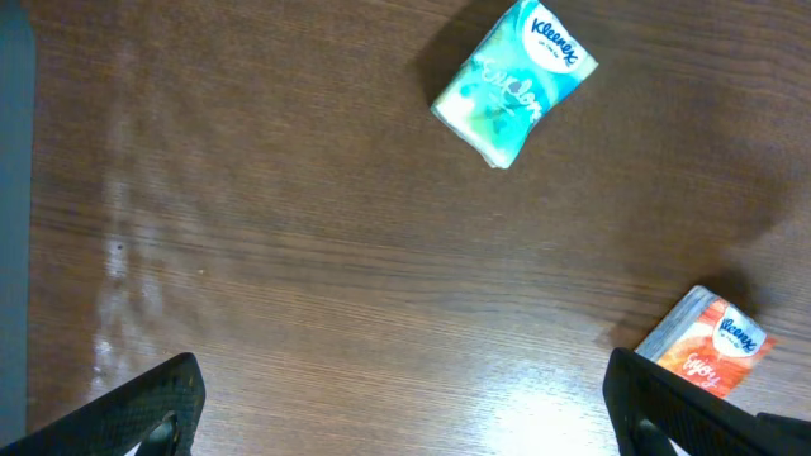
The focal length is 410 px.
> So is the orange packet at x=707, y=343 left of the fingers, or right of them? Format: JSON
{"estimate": "right"}
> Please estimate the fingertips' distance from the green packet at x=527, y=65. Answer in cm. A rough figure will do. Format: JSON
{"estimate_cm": 17}
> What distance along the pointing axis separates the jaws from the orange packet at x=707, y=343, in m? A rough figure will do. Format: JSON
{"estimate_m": 0.12}
